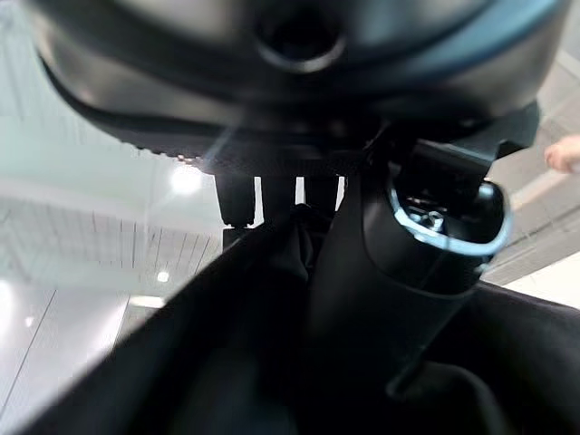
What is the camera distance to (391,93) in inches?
2.02

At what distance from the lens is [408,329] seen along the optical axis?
0.060 m

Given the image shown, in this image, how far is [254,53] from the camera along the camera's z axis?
4.8 cm

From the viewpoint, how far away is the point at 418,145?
0.177 feet

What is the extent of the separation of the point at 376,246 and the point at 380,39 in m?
0.036

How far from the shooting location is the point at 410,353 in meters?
0.062

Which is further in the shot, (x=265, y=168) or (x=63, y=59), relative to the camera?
(x=265, y=168)

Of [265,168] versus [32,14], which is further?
[265,168]

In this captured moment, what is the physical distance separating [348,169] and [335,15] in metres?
0.033

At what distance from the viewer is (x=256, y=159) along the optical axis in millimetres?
71

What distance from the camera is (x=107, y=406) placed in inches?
1.45

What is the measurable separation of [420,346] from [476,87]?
53 mm

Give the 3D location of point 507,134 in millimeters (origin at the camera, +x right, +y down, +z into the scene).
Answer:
(43, -19, 57)

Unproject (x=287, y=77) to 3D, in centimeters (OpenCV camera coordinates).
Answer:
(-0.3, -2.8, 5.1)

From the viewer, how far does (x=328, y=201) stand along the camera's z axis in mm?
121

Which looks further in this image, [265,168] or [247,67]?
[265,168]

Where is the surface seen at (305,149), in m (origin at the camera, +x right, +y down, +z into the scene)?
(0.001, -0.018, 0.064)

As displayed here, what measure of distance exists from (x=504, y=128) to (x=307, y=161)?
1.70 inches

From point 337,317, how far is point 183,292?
35 mm

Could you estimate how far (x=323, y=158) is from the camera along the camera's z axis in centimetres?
6.7

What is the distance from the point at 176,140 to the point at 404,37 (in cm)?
4.9
